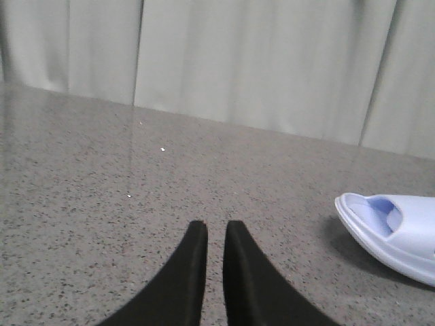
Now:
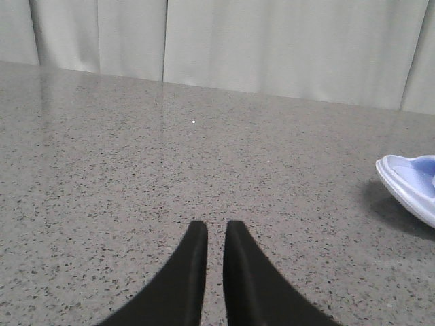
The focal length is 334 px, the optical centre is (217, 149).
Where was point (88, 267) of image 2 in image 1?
[46, 304]
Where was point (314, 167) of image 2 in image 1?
[278, 200]
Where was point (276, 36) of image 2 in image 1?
[247, 70]
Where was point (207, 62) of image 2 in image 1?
[179, 90]
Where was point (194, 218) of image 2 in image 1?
[159, 252]
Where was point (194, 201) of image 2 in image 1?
[159, 234]
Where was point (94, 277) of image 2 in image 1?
[53, 315]
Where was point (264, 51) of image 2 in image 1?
[235, 83]
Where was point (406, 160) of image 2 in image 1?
[362, 198]
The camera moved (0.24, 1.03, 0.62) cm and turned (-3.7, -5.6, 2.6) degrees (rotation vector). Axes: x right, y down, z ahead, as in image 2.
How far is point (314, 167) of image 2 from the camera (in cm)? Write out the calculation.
Same point in image 1: (278, 200)
Lens distortion: small
Corrected for the turn = (278, 200) rotated by (3.7, 5.6, -2.6) degrees = (314, 175)
Shift in y = 175 - 167 = 8 px, too small to triangulate
Estimated depth ≈ 36.3 cm
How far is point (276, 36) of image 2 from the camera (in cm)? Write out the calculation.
Same point in image 1: (247, 70)
Lens distortion: small
Corrected for the turn = (247, 70) rotated by (3.7, 5.6, -2.6) degrees = (277, 44)
Shift in y = 44 - 36 = 8 px, too small to triangulate
Estimated depth ≈ 58.8 cm
